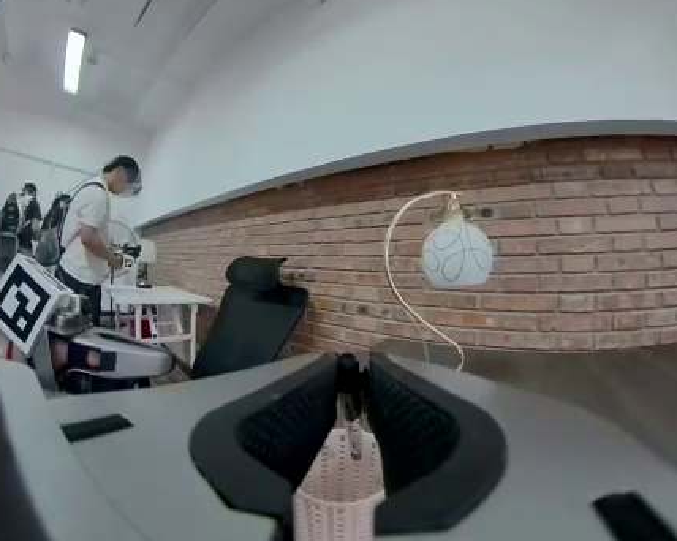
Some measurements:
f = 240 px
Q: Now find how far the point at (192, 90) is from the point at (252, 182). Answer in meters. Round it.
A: 2.40 m
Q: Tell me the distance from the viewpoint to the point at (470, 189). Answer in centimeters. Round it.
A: 72 cm
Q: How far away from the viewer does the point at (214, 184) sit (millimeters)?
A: 1495 mm
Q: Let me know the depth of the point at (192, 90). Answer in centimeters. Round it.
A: 224 cm
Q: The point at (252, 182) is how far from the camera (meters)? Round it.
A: 1.22 m
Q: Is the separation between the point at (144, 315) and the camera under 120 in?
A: yes
